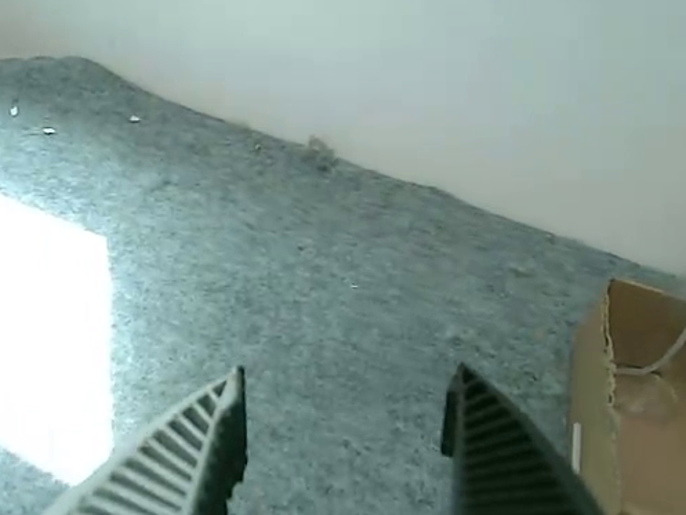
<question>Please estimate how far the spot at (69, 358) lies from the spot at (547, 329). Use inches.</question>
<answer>11.3 inches</answer>
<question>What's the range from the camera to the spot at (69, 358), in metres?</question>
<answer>0.305 metres</answer>
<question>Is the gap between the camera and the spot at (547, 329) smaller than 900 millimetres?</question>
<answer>yes</answer>
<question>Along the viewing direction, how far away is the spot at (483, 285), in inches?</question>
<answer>16.8 inches</answer>
